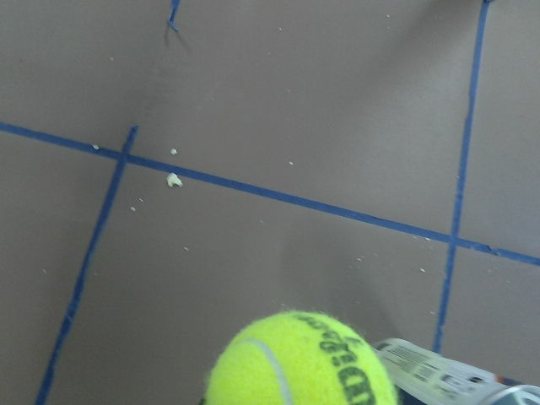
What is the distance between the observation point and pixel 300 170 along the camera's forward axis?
1.508 ft

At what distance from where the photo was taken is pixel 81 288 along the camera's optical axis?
0.407m

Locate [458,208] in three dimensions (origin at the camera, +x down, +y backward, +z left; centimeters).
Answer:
(0.5, -47.7, -22.8)

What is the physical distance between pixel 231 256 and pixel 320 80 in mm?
239

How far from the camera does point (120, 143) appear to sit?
43.9 centimetres

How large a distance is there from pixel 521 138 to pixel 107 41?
527 mm

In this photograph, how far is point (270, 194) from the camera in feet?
1.478

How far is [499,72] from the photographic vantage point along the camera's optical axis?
0.517 metres

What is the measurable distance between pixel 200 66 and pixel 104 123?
0.424 feet

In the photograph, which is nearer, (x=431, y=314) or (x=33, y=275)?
(x=33, y=275)

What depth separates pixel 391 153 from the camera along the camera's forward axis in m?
0.478

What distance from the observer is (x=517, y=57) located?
52.5 cm

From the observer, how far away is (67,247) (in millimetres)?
412

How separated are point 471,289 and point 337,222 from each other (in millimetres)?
178

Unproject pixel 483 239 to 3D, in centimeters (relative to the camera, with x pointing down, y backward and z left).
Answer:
(4.2, -47.4, -25.8)

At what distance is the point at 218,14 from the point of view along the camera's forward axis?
0.480m

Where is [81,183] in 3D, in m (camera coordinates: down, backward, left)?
(-0.023, -0.426, 0.205)

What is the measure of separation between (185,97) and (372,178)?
24.0 centimetres

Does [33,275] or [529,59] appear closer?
[33,275]

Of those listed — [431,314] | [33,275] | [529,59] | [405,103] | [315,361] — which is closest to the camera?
[315,361]

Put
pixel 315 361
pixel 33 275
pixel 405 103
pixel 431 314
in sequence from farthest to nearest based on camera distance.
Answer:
pixel 405 103 → pixel 431 314 → pixel 33 275 → pixel 315 361

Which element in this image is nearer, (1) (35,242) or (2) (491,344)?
(1) (35,242)

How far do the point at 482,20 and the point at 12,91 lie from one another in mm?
593
